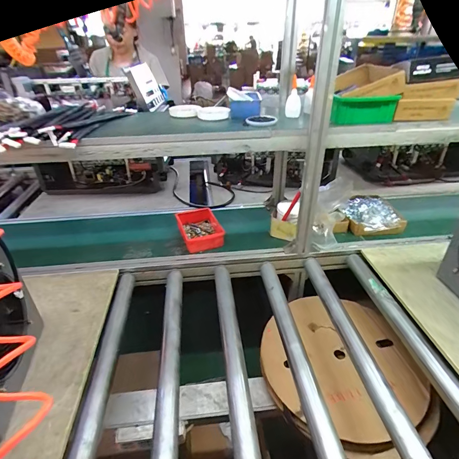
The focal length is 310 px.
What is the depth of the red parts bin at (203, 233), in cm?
112.0
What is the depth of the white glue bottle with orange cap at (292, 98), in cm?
93.8
